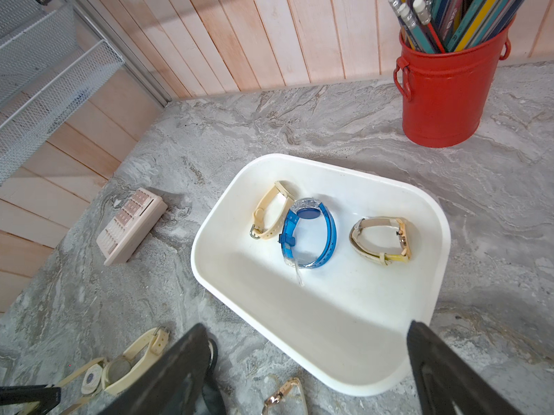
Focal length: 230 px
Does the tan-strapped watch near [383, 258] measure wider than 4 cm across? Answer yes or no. yes
